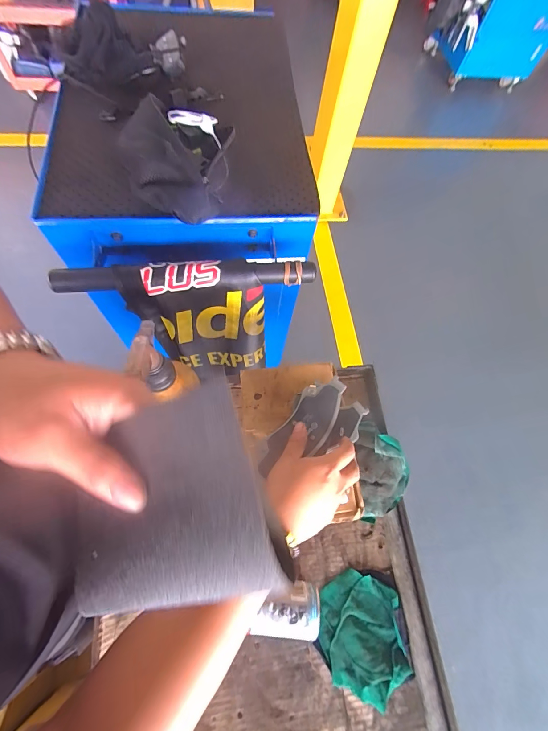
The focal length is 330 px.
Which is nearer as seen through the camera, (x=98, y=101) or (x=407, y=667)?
(x=407, y=667)

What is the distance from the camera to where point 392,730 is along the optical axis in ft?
1.44

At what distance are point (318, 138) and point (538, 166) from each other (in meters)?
1.34

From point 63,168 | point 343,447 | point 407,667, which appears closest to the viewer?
point 343,447

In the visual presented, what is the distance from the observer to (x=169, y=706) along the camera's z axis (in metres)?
0.25

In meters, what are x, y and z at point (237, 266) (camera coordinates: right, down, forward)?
(-0.061, -0.164, 0.547)

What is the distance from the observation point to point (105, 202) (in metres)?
0.54

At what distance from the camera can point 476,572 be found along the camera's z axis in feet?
4.21

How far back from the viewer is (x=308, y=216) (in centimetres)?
56.0

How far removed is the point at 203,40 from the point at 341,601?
110.5 cm

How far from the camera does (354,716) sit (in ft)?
1.45

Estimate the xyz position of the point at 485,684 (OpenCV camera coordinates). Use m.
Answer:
(0.708, 1.067, 1.106)

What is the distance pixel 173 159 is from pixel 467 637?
165.8cm

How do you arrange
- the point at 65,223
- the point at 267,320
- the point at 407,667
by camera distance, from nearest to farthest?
1. the point at 407,667
2. the point at 65,223
3. the point at 267,320

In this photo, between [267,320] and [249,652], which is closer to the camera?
[249,652]

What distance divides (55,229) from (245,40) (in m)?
0.56

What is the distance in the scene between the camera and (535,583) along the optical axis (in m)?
1.25

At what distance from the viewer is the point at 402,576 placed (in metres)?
0.49

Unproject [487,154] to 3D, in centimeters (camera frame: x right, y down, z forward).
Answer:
(131.4, -130.3, 204.0)

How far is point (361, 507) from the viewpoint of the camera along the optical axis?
0.48 m

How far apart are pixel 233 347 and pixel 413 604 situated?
1.668ft

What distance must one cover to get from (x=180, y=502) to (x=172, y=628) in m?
0.18
